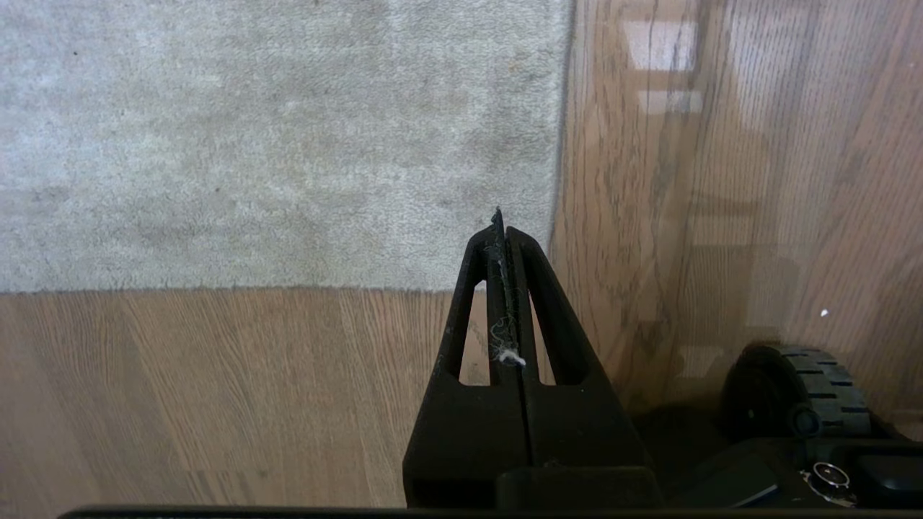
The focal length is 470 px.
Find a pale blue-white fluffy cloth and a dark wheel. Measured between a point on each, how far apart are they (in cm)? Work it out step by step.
Pale blue-white fluffy cloth: pixel (254, 143), depth ≈ 44.3 cm
Dark wheel: pixel (789, 395), depth ≈ 44.3 cm
Offset in the image plane ≈ 56.7 cm
Depth offset = 44.3 - 44.3 = 0.0 cm
Distance = √(offset in the image plane² + depth offset²) = √(56.7² + 0.0²) = 56.7 cm
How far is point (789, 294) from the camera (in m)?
0.507
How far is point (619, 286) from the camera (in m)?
0.508
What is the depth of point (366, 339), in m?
0.542
